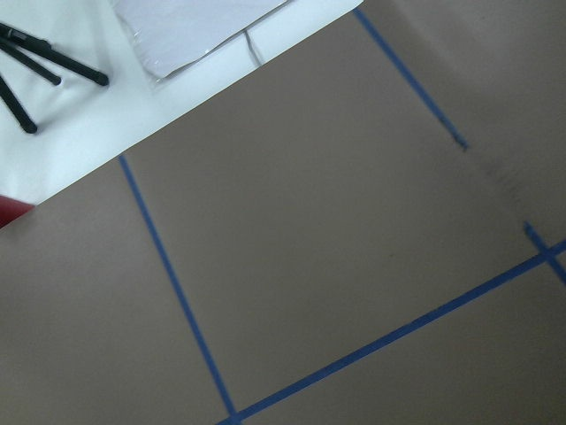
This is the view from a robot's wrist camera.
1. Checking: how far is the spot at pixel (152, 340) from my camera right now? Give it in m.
around 0.532 m
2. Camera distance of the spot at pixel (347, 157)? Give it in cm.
around 52.4 cm
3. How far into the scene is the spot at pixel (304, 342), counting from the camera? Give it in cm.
around 48.6 cm
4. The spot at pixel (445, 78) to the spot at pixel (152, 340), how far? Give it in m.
around 0.500 m
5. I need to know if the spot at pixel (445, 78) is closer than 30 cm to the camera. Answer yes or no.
no
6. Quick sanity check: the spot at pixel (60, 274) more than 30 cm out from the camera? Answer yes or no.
yes
